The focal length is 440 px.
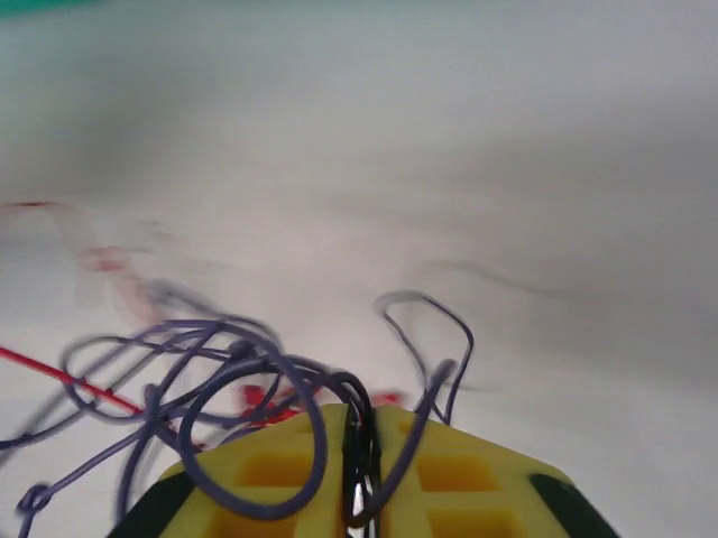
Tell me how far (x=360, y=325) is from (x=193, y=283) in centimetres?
10.1

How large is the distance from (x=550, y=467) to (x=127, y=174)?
0.278m

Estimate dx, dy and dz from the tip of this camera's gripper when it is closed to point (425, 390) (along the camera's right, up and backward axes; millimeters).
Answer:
(27, -16, -87)

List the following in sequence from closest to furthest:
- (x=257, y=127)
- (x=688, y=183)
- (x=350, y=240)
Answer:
1. (x=688, y=183)
2. (x=350, y=240)
3. (x=257, y=127)

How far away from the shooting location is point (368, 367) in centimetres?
19.2

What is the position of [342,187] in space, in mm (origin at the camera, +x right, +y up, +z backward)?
(-7, 38, -205)

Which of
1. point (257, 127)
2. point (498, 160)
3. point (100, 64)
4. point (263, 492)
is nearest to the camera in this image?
point (263, 492)

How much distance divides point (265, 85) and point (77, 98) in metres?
0.156

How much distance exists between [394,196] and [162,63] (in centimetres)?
17.7

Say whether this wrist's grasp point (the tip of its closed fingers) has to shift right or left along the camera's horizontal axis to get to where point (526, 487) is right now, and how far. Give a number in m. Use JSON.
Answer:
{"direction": "right", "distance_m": 0.022}

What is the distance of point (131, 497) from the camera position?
245 millimetres

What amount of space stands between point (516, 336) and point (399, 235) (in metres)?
0.063

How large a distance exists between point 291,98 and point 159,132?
9.2cm

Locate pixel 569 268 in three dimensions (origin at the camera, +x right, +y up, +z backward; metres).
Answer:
(0.079, 0.000, -0.163)

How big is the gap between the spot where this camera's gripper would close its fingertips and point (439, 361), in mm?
92

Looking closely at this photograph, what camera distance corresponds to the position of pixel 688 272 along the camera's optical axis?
0.484ft

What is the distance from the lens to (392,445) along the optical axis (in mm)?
73

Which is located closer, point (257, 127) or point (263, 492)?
point (263, 492)

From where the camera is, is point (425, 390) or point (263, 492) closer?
point (263, 492)

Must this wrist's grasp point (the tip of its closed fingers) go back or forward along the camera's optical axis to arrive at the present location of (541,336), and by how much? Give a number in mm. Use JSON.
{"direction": "forward", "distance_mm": 71}

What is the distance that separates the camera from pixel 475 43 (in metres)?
0.185

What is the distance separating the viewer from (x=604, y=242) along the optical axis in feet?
0.520

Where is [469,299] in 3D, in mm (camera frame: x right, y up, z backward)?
(45, -12, -177)

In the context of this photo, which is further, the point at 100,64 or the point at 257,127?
the point at 100,64

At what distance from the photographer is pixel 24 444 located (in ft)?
0.941

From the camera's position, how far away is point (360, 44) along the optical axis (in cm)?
20.8

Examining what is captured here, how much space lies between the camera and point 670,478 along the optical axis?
14.5 cm
